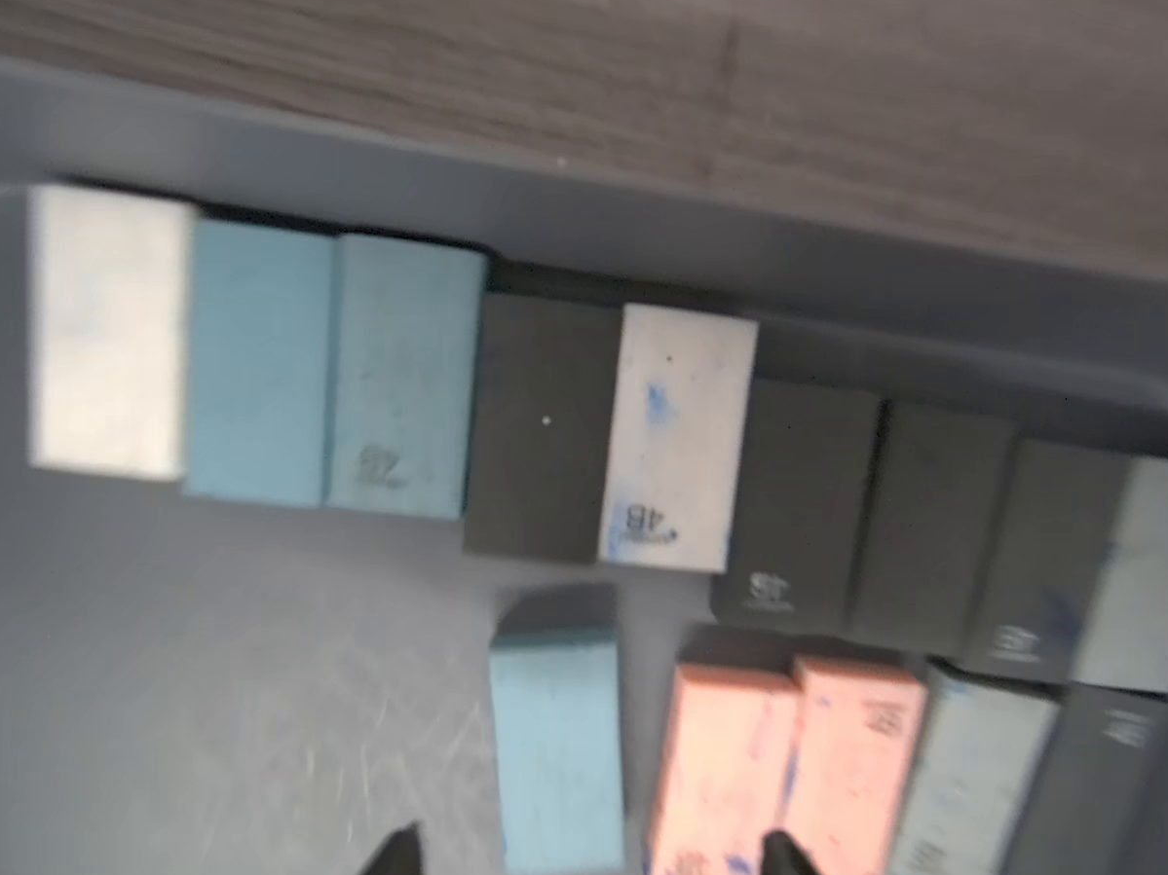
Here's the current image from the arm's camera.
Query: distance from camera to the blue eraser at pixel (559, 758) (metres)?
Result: I'd say 0.127m.
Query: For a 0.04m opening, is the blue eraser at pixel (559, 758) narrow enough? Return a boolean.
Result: True
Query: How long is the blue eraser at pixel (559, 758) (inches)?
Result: It's 1.8in long.
